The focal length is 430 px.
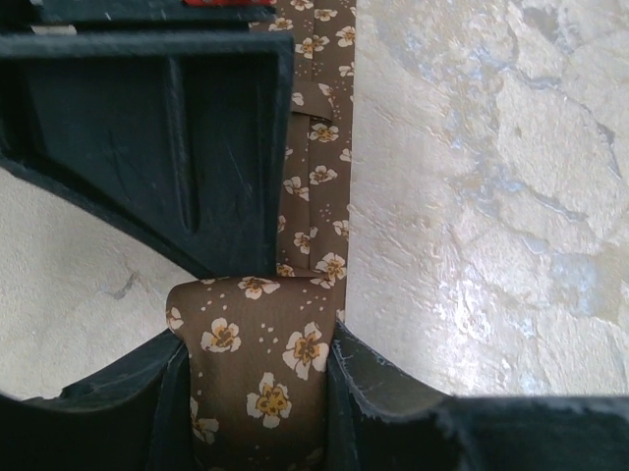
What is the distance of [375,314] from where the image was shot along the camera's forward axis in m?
0.157

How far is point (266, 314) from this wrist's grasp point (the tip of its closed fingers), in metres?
0.042

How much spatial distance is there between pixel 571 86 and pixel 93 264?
21.7cm

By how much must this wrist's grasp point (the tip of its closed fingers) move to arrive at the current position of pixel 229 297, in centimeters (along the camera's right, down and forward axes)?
(-0.5, -0.9, -3.9)

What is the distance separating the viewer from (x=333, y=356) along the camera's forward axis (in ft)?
0.313

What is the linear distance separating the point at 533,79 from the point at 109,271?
19.9cm

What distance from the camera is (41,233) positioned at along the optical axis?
163 millimetres

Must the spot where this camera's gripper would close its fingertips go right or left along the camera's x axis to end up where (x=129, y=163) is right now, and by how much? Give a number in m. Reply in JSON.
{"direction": "left", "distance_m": 0.025}

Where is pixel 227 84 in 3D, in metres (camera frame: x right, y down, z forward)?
(-0.018, -0.032, 0.088)

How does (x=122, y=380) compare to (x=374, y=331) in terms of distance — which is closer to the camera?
(x=122, y=380)

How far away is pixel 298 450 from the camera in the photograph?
102 millimetres

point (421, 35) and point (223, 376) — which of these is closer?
point (223, 376)

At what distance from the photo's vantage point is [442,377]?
0.151 meters

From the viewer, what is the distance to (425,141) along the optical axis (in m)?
0.183

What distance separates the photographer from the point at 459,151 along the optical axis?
7.17 inches

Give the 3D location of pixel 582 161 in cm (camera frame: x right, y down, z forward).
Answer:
(11.1, -3.1, 18.2)

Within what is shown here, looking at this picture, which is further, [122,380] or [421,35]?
[421,35]

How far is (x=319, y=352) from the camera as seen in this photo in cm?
10.3

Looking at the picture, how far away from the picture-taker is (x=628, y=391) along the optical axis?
15.1 cm

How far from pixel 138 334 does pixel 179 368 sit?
0.244 ft

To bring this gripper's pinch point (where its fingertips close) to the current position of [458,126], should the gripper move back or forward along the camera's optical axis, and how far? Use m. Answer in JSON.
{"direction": "forward", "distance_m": 0.039}

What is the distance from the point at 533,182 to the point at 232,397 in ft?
0.482

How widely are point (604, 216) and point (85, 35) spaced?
18.7 cm

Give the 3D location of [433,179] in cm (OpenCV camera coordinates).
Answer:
(4.8, -2.3, 17.7)

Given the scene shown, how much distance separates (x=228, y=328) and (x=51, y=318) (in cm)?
9.2

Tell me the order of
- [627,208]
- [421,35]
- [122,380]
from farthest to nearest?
[421,35], [627,208], [122,380]

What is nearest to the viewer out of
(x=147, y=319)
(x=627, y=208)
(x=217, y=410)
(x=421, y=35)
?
(x=217, y=410)
